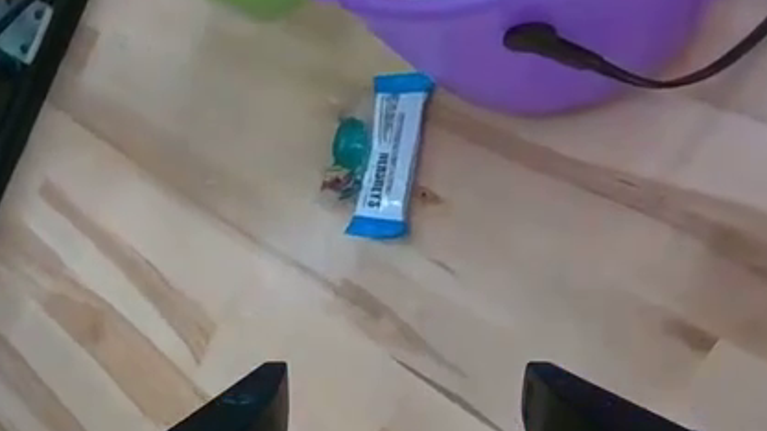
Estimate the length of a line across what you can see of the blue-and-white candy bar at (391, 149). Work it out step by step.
True span: about 9.1 cm
Edges: (376, 238), (404, 75)
Span in the image = sqrt((404 - 376)^2 + (238 - 75)^2) = 165 px
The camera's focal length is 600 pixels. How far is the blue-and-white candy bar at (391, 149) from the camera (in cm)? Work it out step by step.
Depth = focal length * true span / span in the image = 600 * 9.1 / 165 = 33.1 cm
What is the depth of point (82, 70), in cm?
49.0
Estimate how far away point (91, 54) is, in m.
0.487
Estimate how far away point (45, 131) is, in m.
0.506
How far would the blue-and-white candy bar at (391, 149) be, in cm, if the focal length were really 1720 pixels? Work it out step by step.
Depth = focal length * true span / span in the image = 1720 * 9.1 / 165 = 94.9 cm
